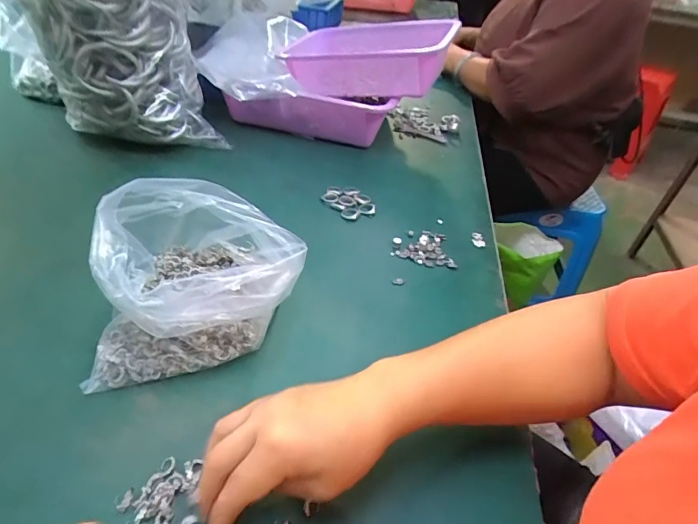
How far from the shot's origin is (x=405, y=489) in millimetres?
305

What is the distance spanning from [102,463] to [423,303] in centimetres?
31.1

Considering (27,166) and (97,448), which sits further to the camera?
(27,166)

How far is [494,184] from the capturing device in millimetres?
973

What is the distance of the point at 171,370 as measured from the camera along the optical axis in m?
0.36

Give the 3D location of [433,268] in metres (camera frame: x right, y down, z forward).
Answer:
(0.097, 0.008, 0.493)

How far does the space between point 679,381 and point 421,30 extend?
64.4 centimetres

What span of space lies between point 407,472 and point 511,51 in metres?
0.68

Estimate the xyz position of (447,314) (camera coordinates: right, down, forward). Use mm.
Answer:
(102, 55, 447)

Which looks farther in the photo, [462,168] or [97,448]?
[462,168]

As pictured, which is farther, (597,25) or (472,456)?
(597,25)

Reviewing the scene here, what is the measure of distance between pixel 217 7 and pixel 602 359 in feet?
3.54

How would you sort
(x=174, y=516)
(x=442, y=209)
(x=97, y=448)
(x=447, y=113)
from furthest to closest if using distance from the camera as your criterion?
1. (x=447, y=113)
2. (x=442, y=209)
3. (x=97, y=448)
4. (x=174, y=516)

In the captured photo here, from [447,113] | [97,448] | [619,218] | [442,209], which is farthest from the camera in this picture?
[619,218]

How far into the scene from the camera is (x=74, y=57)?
20.54 inches

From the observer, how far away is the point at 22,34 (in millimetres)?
657

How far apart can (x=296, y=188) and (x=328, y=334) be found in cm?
27.4

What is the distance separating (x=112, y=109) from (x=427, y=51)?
0.42 meters

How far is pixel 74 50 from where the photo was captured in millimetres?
518

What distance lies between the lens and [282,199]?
1.966 feet

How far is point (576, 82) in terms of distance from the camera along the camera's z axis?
0.74m

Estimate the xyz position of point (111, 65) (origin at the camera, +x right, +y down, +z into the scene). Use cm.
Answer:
(-30.0, -24.8, 54.3)

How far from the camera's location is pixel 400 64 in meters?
0.60
